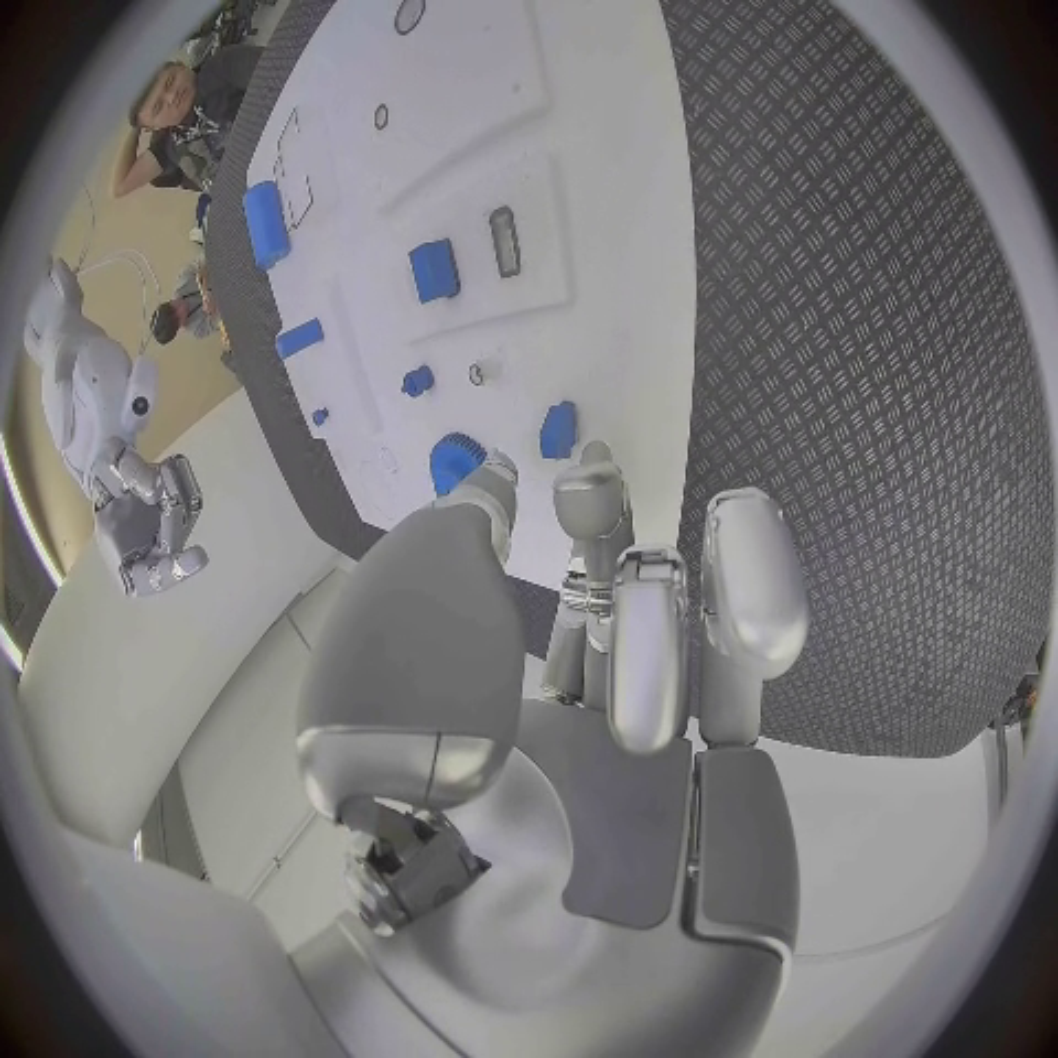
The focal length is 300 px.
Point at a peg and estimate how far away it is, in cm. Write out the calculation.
Position in the image: (563, 430)
Endpoints: (558, 404), (558, 459)
Span in pixels = 459 − 404 = 55 px
Physical span ≈ 2.3 cm
Depth = focal length × physical span ÷ span in pixels = 300 × 2.3 ÷ 55 = 12.5 cm
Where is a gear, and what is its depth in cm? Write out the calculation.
Position in the image: (457, 463)
Endpoints: (432, 480), (472, 439)
Span in pixels = √((472 − 432)² + (480 − 439)²) = 57 px
Physical span ≈ 3.6 cm
Depth = focal length × physical span ÷ span in pixels = 300 × 3.6 ÷ 57 = 18.9 cm
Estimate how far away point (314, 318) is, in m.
0.18
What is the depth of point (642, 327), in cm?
10.9
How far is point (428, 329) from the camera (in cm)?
15.0
